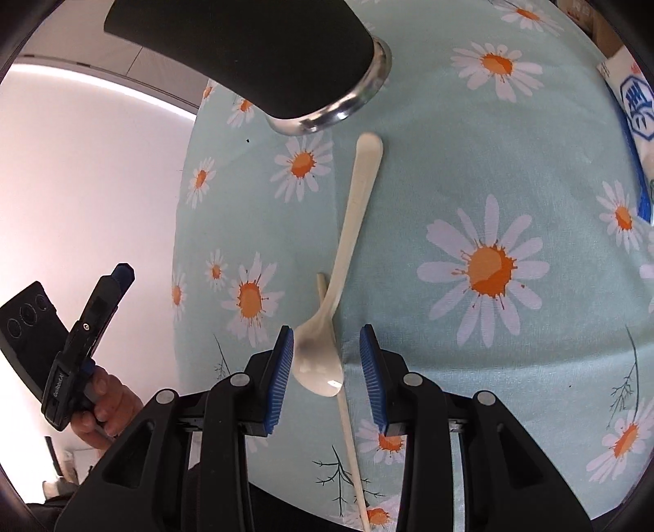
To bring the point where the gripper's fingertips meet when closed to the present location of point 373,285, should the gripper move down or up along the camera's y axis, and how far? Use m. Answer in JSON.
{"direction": "up", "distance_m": 0.029}

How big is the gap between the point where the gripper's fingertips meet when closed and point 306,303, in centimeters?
3.0

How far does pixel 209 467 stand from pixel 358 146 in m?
0.157

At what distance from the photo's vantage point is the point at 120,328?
36.54 inches

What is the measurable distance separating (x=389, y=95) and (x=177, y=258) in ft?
0.872

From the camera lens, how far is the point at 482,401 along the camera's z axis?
61mm

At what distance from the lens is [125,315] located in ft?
3.155

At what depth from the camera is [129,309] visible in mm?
983

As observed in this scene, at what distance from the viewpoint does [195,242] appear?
23.2 cm

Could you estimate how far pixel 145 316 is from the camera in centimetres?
106.2

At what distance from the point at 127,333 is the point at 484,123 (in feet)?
4.735

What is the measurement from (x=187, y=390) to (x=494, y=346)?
0.966 feet

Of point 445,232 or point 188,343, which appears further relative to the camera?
point 188,343

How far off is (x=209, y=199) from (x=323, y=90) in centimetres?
15.5

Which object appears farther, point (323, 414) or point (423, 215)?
point (323, 414)

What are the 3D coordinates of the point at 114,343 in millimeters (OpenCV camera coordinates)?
(-1049, 362, 884)

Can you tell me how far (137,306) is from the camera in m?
1.025

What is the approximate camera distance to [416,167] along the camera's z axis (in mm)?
119

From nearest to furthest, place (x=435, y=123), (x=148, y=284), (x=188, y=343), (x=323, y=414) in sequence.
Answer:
(x=435, y=123), (x=323, y=414), (x=188, y=343), (x=148, y=284)

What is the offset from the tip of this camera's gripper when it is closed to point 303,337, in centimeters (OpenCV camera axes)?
(-1.3, 0.0, 0.7)

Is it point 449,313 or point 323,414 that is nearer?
point 449,313

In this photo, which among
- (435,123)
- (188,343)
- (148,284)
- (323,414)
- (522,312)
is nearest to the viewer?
(522,312)

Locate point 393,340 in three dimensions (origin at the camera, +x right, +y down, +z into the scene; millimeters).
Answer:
(35, 35, 120)

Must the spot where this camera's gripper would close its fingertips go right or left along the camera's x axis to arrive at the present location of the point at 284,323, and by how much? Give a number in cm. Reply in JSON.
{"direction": "left", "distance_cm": 2.7}

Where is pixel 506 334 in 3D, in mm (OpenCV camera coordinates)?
(83, 29, 90)

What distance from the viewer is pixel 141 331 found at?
102.7 centimetres

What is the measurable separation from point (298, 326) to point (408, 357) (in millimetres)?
70
